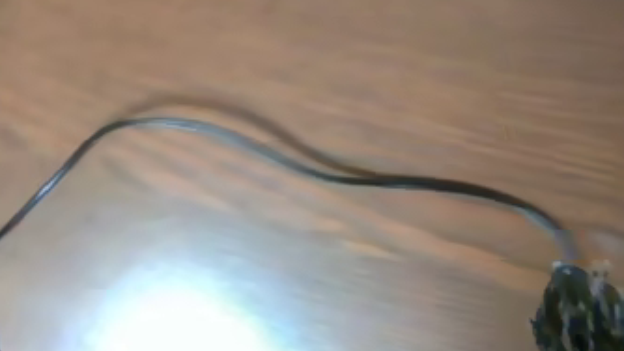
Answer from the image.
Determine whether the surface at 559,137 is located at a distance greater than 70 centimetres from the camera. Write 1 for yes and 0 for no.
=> 0
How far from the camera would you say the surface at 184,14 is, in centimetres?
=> Estimated at 39.2 centimetres.
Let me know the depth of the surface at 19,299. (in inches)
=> Approximately 16.2 inches.
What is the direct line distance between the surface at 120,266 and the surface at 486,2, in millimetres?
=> They're about 291 millimetres apart.
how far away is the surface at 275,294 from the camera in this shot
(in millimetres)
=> I'd say 397 millimetres.
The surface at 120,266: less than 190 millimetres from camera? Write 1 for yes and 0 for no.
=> 0
